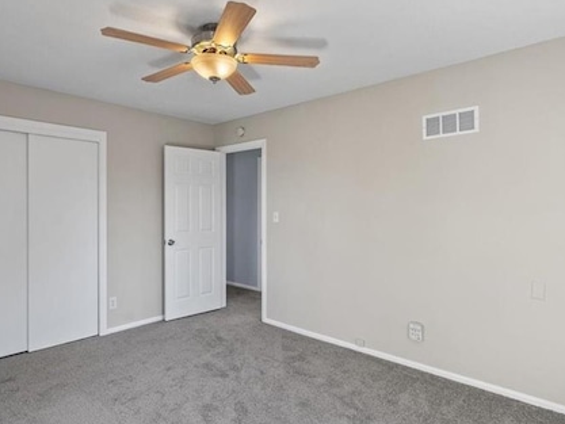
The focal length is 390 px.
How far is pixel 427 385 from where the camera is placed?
2861mm

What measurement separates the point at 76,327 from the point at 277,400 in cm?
222

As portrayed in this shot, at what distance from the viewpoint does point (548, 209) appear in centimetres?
255

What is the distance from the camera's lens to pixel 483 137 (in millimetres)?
2806

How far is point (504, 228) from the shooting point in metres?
2.72

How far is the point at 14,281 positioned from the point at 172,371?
1622 millimetres

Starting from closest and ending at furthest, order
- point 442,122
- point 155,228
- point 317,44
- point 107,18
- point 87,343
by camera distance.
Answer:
point 107,18
point 317,44
point 442,122
point 87,343
point 155,228

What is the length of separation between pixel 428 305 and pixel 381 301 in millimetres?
410

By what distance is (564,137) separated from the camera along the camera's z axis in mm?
2486

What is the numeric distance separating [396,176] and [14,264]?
3347 millimetres

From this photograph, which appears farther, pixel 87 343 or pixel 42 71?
pixel 87 343

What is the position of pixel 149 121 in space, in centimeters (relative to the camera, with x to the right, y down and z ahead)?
(-147, -100, 419)

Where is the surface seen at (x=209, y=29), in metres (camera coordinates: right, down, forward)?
(-0.42, -1.03, 2.14)

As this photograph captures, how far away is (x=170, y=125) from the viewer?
439cm

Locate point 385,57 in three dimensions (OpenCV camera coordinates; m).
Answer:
(0.73, -1.11, 2.79)

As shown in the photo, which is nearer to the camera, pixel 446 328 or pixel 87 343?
pixel 446 328

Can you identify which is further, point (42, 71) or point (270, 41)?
point (42, 71)

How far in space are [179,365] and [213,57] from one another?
2373 mm

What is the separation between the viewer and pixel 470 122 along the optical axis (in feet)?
9.38

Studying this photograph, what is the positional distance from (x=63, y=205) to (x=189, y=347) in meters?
1.78

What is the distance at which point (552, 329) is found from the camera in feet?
8.37

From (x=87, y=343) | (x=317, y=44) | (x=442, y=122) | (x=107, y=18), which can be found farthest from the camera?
(x=87, y=343)

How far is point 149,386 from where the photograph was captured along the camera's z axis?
2.75 m
